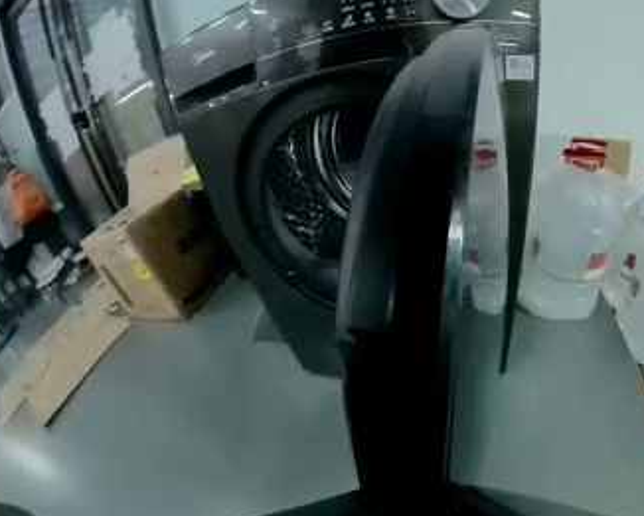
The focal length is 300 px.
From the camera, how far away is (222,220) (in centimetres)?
64.0

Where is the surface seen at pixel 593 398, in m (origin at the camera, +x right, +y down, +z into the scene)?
(0.615, 0.307, 0.439)

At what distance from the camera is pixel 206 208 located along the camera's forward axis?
1.364 meters

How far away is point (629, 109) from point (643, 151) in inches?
6.84

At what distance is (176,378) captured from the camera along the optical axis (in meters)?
1.050

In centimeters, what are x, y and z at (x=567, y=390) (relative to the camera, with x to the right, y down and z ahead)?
(56.3, 29.6, 48.4)

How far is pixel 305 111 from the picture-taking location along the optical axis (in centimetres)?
45.9

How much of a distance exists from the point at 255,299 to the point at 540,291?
1.073 meters

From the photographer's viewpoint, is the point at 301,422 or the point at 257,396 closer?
the point at 301,422

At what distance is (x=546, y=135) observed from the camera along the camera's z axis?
84.4 cm

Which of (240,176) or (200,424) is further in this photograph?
(200,424)

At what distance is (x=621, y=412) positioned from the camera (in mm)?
378

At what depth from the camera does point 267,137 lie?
1.665 feet

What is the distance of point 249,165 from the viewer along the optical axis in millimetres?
546

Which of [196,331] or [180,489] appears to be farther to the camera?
[196,331]

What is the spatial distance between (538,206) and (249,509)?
1009mm

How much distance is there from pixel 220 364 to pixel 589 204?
3.920 feet
